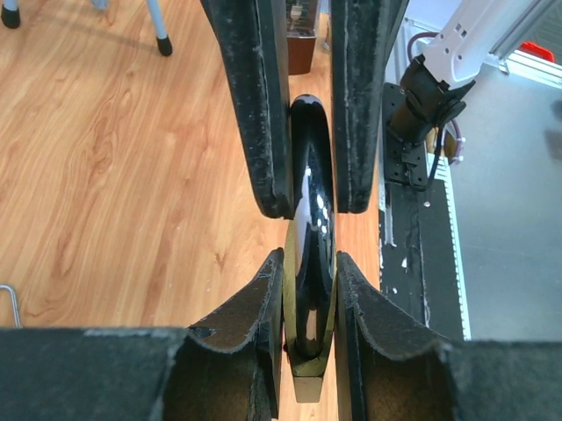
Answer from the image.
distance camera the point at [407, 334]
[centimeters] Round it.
About 7 centimeters.
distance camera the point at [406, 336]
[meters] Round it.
About 0.07 meters.
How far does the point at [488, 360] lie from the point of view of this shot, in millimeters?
About 32 millimeters.
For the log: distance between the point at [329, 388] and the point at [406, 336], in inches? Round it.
About 15 inches.
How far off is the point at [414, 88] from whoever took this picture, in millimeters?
About 505 millimeters.
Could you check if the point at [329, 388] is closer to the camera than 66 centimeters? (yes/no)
Yes.
